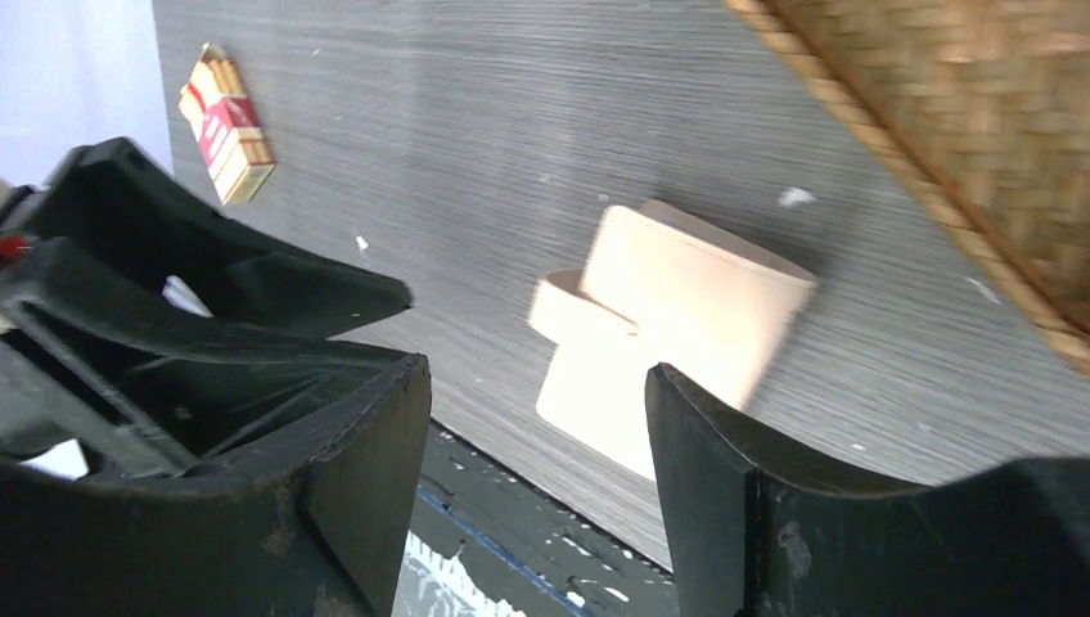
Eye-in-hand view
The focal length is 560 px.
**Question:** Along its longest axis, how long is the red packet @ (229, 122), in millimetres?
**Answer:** 106mm

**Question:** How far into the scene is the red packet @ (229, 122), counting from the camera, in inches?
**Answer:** 16.3in

